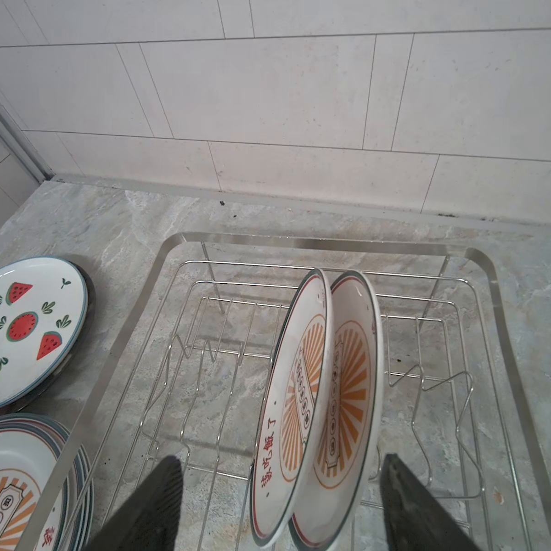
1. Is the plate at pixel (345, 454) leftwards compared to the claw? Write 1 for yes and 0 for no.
0
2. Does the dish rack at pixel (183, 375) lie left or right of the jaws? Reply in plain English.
For alignment with the dish rack at pixel (183, 375), the direction of travel is left.
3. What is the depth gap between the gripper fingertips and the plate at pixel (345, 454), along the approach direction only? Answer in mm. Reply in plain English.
The forward distance from the fingertips along the approach axis to the plate at pixel (345, 454) is 63 mm.
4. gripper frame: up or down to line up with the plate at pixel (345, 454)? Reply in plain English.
For pointing at the plate at pixel (345, 454), the required vertical shift in the tool frame is down.
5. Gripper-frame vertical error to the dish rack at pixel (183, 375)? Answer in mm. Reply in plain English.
In the tool frame, the vertical correction needed to align with the dish rack at pixel (183, 375) is 151 mm down.
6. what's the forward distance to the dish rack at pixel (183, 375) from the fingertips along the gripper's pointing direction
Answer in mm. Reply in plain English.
The approach depth from the fingertips to the dish rack at pixel (183, 375) is about 222 mm.
